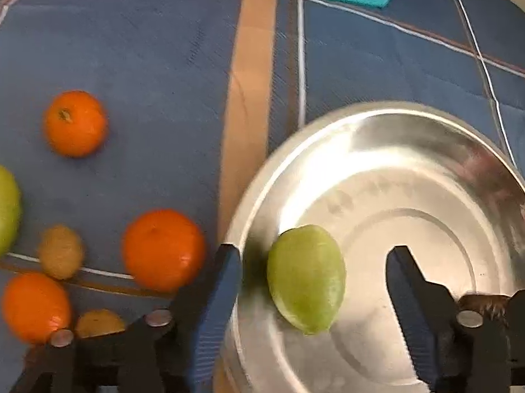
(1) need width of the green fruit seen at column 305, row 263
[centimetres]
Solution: 3.5 centimetres
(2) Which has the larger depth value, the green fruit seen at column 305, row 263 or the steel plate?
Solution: The steel plate lies farther out.
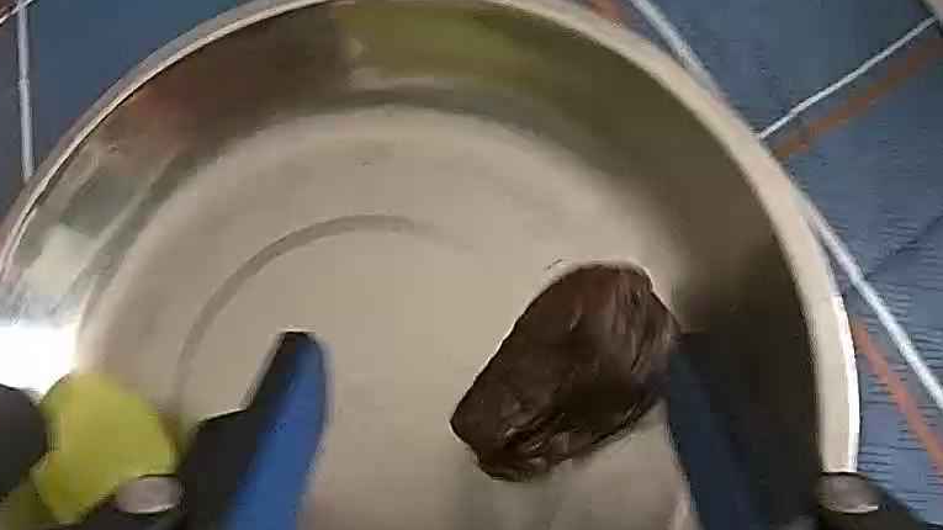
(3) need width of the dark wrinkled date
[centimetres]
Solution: 3.4 centimetres
